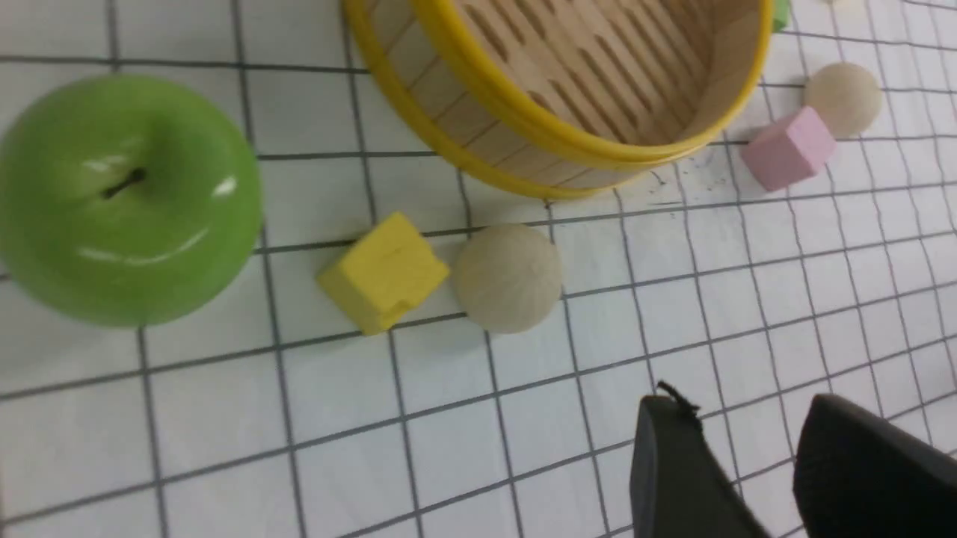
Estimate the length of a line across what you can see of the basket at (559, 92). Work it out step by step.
Physical span ~ 18.1 cm
Edge pixels: (389, 99), (747, 99)
Span in the image = 747 - 389 = 358 px
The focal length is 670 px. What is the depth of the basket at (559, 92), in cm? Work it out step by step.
Distance from the camera = focal length * physical span / span in the image = 670 * 18.1 / 358 = 33.9 cm
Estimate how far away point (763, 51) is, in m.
0.36
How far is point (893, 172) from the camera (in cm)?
51.4
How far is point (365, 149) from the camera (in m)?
0.31
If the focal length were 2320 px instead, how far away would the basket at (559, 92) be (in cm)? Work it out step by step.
Distance from the camera = focal length * physical span / span in the image = 2320 * 18.1 / 358 = 117.3 cm
